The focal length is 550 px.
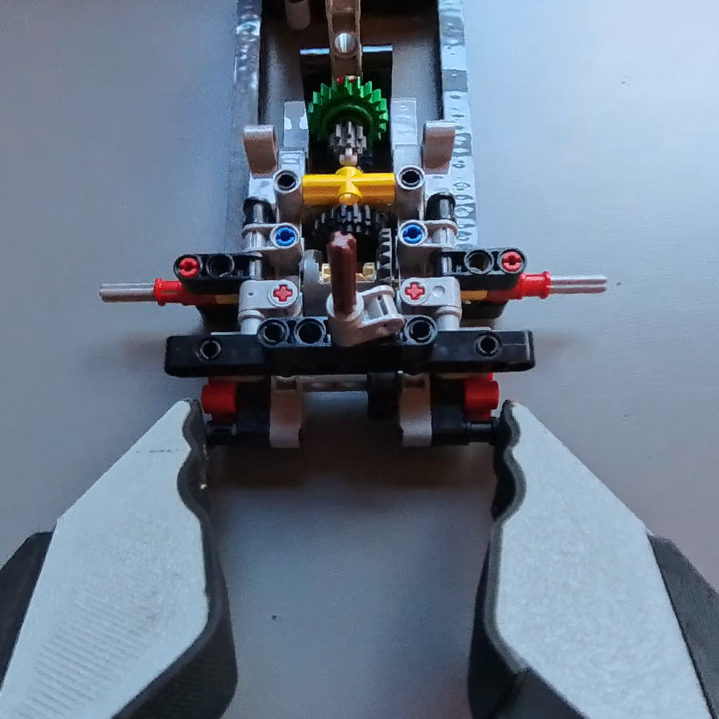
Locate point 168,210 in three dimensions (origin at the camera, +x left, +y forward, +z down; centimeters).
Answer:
(6.0, 18.2, -4.4)

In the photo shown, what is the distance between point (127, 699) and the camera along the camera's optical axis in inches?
2.26

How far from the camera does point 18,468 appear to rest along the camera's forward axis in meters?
0.15

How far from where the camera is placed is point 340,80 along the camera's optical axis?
0.516ft

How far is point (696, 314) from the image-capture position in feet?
0.54

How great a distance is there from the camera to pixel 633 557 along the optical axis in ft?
0.27

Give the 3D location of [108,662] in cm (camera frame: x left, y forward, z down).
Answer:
(3.2, 6.2, 3.8)

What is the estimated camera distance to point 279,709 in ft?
0.40

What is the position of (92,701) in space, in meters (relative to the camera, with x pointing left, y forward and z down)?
(0.032, 0.058, 0.040)

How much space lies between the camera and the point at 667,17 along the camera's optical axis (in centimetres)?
21.0

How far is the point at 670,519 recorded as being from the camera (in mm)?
141

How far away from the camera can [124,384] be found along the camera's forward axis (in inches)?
6.23
